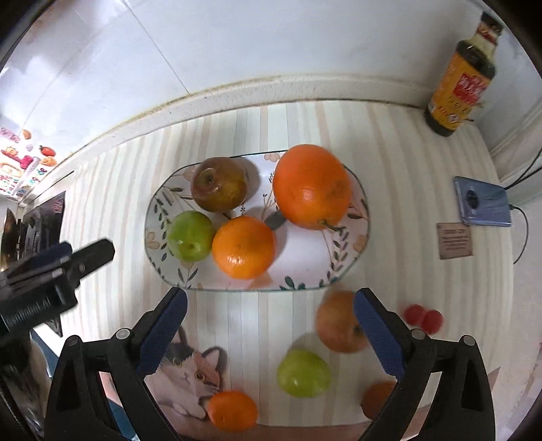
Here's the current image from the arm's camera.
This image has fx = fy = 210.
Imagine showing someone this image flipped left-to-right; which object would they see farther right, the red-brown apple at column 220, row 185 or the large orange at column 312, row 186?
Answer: the red-brown apple
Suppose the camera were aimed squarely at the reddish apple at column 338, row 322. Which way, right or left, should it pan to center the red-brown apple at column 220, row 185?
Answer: left
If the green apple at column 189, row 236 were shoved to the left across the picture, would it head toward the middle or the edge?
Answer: the edge
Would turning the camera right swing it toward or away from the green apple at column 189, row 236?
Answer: away from
